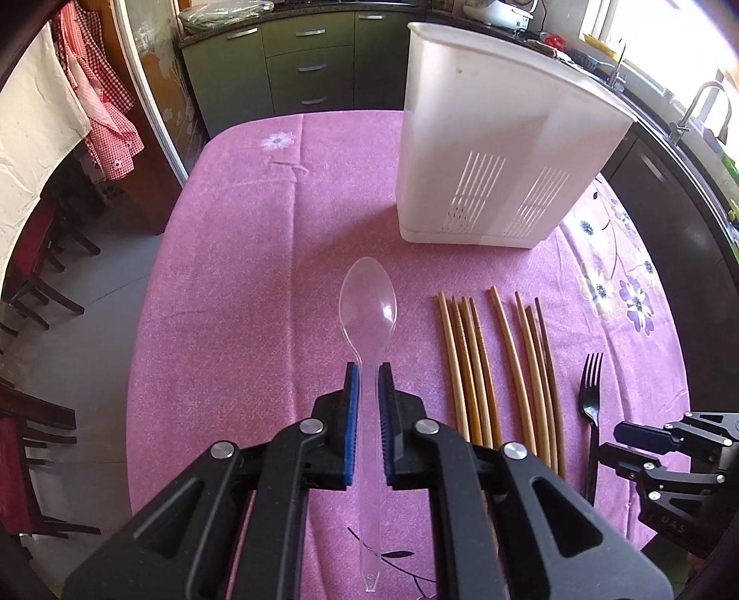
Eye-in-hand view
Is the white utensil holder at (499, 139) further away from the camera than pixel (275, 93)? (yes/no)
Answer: No
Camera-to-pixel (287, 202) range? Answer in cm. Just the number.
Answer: 24.0
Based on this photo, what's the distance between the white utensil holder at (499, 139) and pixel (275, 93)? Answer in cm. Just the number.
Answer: 159.3
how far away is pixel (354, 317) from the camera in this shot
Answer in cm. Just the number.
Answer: 13.9
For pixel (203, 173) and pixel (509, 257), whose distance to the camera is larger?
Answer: pixel (203, 173)
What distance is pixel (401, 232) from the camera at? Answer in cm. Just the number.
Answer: 21.9
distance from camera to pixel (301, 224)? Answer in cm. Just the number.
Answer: 22.9
